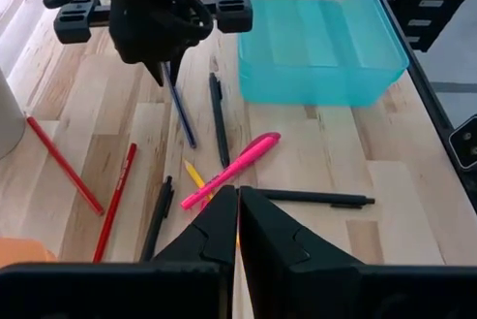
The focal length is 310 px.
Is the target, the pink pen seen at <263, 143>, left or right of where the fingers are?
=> right
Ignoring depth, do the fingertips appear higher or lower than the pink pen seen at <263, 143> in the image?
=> lower
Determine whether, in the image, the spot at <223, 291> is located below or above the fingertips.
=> below
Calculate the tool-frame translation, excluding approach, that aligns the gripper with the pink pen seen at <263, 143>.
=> right 4.4 centimetres / down 5.8 centimetres
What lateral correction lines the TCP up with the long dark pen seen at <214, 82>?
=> left 1.0 centimetres
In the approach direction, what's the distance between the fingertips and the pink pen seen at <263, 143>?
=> 22.5 centimetres
